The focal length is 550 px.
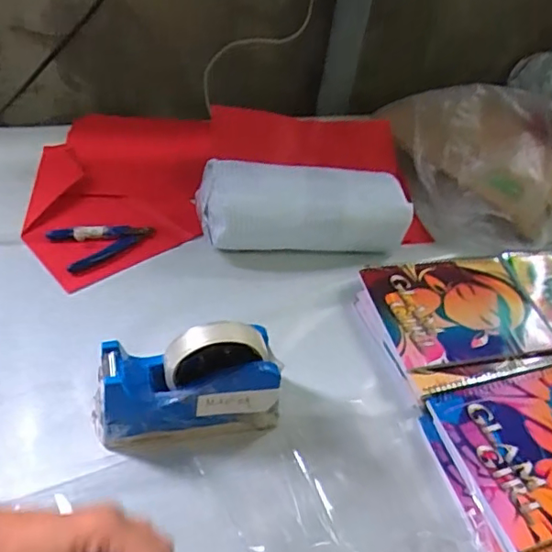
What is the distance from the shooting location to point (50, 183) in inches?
27.73

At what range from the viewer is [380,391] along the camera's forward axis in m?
0.557

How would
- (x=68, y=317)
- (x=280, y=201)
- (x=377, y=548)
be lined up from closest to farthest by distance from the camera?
(x=377, y=548), (x=68, y=317), (x=280, y=201)

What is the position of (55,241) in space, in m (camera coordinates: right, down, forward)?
(-0.260, -0.041, 0.648)

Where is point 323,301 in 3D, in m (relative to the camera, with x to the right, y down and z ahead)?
(0.055, 0.029, 0.641)

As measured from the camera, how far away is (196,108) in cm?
100.6

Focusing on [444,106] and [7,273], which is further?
[444,106]

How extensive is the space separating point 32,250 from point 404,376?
0.444 m

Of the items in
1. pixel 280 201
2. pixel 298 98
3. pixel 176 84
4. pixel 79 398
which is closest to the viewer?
pixel 79 398

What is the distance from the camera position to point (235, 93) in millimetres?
1055

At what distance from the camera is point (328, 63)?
1025mm

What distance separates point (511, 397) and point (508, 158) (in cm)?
35.5

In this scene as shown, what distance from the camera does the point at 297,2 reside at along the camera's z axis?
919 mm

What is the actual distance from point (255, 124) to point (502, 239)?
0.391m

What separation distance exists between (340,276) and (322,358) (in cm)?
14.3

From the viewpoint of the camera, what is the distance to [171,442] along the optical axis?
0.492 m

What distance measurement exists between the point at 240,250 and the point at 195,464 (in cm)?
27.0

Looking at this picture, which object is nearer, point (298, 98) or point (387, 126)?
point (387, 126)

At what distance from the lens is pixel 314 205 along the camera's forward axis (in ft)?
2.136

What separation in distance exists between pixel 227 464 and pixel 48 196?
16.29 inches

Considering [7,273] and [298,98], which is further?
[298,98]

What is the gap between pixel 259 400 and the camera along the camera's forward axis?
490mm

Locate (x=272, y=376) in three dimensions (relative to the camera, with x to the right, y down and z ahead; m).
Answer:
(-0.003, 0.088, 0.481)
